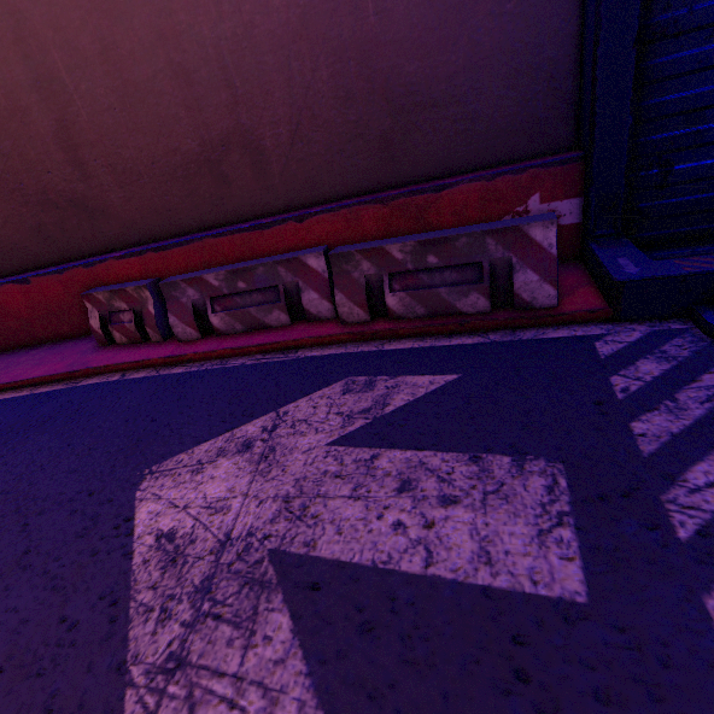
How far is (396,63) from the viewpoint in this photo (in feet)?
16.5

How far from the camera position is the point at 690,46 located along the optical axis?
12.7 ft

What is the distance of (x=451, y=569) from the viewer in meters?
2.03

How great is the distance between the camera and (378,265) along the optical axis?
456 cm

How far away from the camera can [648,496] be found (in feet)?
7.07

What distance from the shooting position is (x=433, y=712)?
1547 millimetres

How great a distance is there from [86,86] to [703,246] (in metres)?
8.69

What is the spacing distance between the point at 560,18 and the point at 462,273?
3202mm

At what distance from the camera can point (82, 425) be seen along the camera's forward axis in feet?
14.3

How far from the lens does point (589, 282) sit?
4.42 meters

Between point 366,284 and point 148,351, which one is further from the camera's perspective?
point 148,351

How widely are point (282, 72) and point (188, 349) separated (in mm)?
4076

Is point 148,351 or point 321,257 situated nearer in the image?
point 321,257

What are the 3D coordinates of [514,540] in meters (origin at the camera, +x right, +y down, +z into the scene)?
(0.84, 0.99, 2.09)

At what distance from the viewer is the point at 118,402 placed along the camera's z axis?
15.4ft

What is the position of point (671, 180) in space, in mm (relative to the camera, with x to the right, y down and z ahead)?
(3589, -2021, 4450)

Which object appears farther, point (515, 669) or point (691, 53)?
point (691, 53)

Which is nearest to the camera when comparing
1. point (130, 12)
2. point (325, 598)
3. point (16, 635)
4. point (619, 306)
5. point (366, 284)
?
point (325, 598)

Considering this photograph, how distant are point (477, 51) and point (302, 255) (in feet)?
10.9

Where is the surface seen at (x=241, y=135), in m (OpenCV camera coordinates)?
(-1.76, -3.36, 5.82)

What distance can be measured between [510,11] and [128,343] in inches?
271

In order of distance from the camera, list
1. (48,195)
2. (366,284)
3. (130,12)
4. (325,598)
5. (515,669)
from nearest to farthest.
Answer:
(515,669) < (325,598) < (366,284) < (130,12) < (48,195)

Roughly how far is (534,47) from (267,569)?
6099mm
